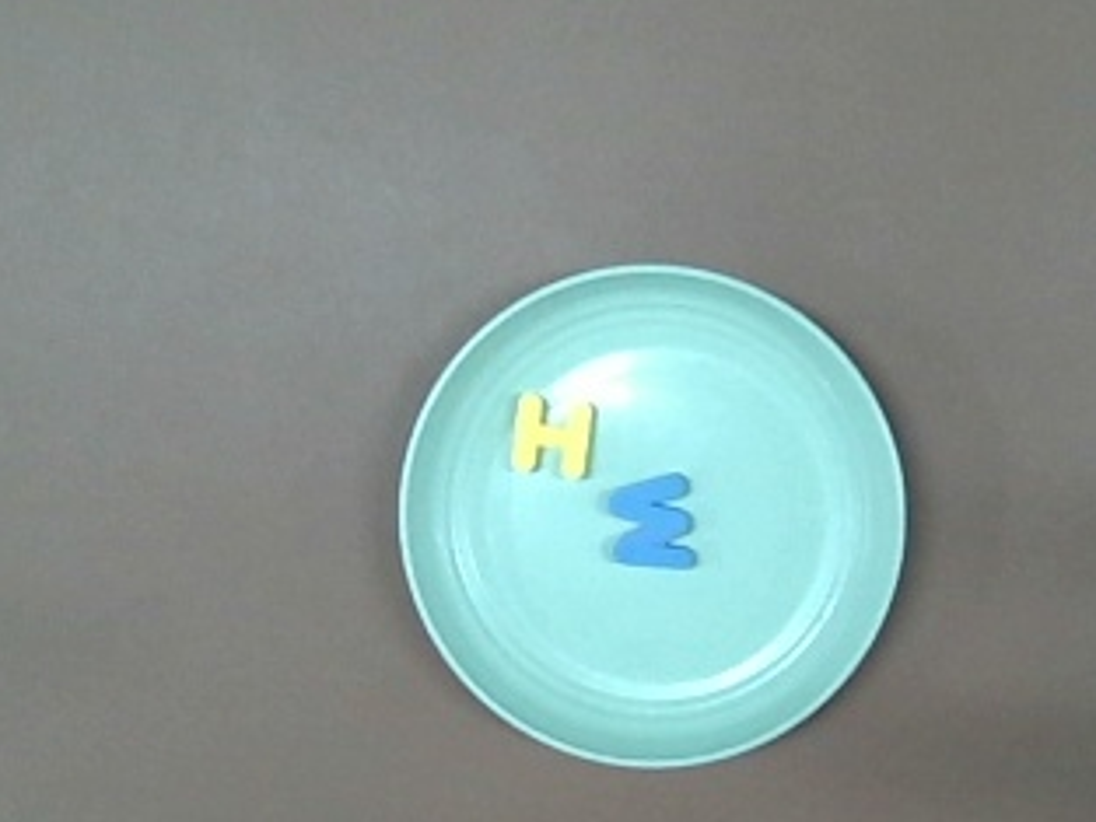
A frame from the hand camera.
Verify: width of the mint-green plate > 30 cm? (Y/N)
N
